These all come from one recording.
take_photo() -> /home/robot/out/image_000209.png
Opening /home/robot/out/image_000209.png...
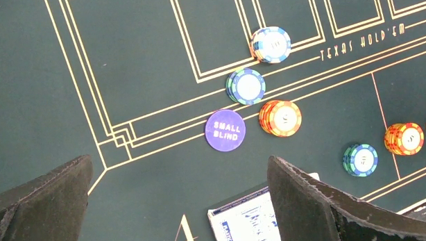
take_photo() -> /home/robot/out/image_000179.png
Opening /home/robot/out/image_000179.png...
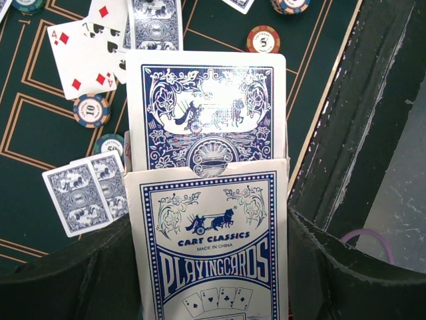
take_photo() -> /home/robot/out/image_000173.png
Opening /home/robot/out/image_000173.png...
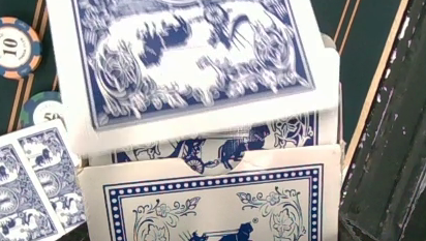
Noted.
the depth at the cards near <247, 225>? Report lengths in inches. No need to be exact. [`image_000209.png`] 13 in
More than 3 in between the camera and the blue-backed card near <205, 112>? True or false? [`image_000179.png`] true
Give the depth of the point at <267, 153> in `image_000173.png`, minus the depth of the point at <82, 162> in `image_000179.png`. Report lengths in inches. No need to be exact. -10 in
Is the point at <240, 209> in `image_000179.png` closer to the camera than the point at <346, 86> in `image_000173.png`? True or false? true
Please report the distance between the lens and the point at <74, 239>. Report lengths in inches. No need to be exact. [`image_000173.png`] 4 in
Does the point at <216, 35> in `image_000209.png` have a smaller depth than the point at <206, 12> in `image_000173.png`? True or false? false
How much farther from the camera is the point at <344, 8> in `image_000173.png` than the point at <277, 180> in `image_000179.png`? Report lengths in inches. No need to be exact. 9 in
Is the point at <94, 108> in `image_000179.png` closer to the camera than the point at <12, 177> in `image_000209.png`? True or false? false
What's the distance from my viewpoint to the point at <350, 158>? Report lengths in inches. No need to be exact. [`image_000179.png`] 14 in
